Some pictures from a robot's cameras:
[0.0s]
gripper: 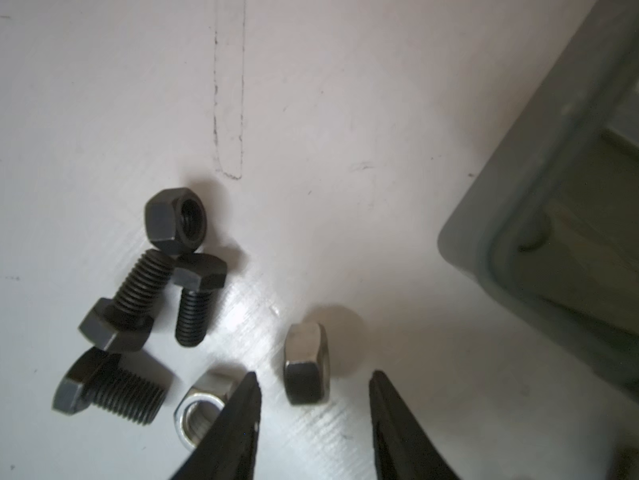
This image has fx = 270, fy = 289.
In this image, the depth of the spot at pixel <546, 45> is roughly 10.0 cm.
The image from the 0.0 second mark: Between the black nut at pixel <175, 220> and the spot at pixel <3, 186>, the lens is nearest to the black nut at pixel <175, 220>.
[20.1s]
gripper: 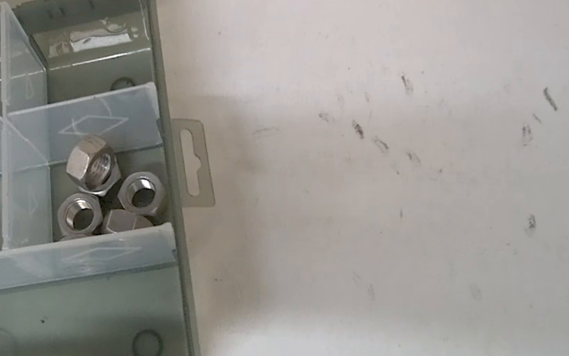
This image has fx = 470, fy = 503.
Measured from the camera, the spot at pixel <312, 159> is 26.9 cm away.
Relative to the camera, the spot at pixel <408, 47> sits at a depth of 30.2 cm.
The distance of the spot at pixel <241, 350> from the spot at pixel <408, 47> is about 18.5 cm.
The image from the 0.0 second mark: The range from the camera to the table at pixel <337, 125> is 10.7 cm.
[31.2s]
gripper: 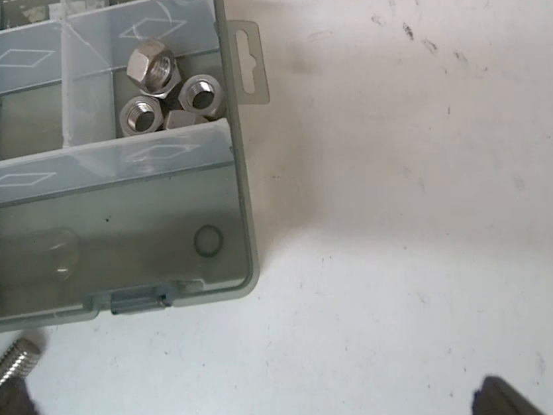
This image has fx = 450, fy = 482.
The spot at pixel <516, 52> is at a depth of 24.6 cm.
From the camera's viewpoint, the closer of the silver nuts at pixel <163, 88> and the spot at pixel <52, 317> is the spot at pixel <52, 317>.
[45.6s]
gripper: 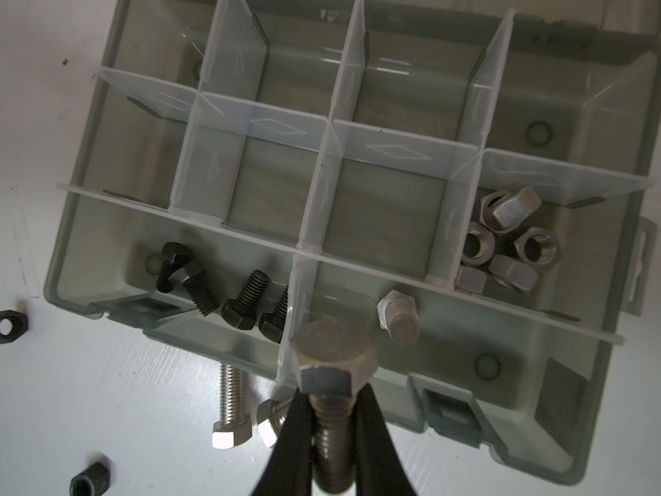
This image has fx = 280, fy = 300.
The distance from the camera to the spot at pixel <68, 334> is 21.2 cm.
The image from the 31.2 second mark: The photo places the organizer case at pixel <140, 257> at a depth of 23.4 cm.
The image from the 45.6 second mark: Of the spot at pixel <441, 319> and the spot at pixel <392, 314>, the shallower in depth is the spot at pixel <392, 314>.
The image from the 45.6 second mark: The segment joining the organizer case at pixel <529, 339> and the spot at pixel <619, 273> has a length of 5.9 cm.
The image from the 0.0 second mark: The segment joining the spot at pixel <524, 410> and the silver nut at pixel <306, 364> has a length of 8.7 cm.
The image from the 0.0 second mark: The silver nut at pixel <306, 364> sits 8.6 cm from the camera.
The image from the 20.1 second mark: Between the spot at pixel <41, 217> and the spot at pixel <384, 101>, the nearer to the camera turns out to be the spot at pixel <41, 217>.
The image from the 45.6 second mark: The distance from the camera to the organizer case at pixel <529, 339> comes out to 17.1 cm.
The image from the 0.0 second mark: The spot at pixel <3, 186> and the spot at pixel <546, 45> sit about 23.0 cm from each other.
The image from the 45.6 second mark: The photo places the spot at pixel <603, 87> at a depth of 15.7 cm.
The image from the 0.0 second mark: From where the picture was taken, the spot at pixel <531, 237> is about 10.0 cm away.
